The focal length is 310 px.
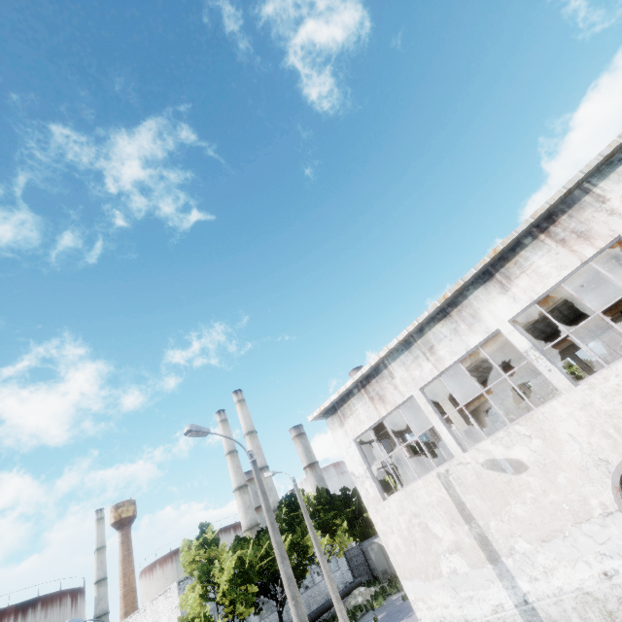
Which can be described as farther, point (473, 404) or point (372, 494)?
point (473, 404)

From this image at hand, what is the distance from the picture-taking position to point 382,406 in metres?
13.4

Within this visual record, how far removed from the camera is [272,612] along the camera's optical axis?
27.9 m

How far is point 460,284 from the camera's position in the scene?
11.5m

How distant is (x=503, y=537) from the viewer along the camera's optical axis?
9.77 m

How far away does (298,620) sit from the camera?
30.7ft

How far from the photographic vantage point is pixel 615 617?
7.91 meters

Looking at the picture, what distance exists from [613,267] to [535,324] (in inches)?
423

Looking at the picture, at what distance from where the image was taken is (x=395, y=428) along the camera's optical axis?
60.0ft

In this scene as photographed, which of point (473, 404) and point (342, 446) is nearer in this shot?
point (342, 446)

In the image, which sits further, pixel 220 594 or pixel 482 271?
pixel 220 594

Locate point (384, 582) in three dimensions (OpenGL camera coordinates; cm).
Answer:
(747, -2766, -3167)

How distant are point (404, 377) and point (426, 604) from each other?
788cm

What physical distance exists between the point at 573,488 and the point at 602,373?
11.0ft

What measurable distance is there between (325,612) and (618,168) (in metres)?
38.0

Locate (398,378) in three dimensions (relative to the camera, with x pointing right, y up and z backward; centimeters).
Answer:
(371, -285, -1310)

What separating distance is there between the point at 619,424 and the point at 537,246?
18.4 ft

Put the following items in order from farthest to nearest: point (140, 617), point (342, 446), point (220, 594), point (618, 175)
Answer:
point (140, 617) → point (220, 594) → point (342, 446) → point (618, 175)

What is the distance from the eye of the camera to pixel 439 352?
12.1 meters

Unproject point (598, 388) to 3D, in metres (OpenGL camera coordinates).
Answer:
(8.11, -2.18, -8.78)

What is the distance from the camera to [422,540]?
452 inches

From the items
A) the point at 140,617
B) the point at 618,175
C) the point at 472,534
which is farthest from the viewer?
the point at 140,617

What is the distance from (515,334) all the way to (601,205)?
4.51 meters
